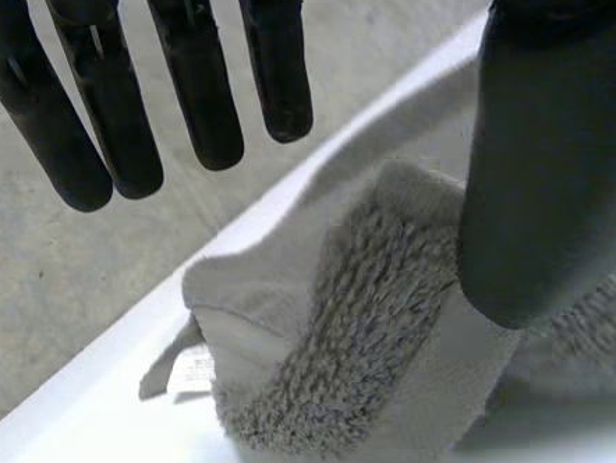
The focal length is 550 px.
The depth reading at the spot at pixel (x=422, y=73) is 0.876 metres.
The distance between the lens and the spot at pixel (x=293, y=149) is 0.794 metres.
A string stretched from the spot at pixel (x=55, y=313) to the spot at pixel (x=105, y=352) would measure 0.104 metres.
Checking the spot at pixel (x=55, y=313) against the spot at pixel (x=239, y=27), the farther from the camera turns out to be the spot at pixel (x=239, y=27).
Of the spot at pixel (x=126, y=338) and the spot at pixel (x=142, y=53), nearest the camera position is the spot at pixel (x=126, y=338).
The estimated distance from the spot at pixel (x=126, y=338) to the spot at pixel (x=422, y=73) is 0.604 metres.
